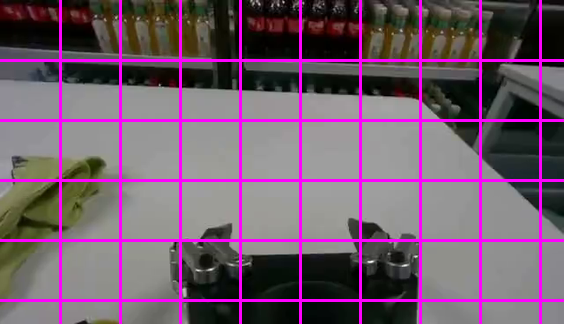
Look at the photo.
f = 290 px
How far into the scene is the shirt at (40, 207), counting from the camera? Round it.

approximately 11 inches

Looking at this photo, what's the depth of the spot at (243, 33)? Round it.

approximately 41 inches

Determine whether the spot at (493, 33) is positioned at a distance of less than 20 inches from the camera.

no

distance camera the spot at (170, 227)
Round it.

approximately 11 inches

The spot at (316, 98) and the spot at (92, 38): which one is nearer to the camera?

the spot at (316, 98)

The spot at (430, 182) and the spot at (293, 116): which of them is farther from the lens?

the spot at (293, 116)

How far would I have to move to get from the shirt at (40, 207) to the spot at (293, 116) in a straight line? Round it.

approximately 15 inches

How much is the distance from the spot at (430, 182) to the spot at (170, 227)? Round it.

approximately 13 inches

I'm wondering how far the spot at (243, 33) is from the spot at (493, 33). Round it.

approximately 35 inches

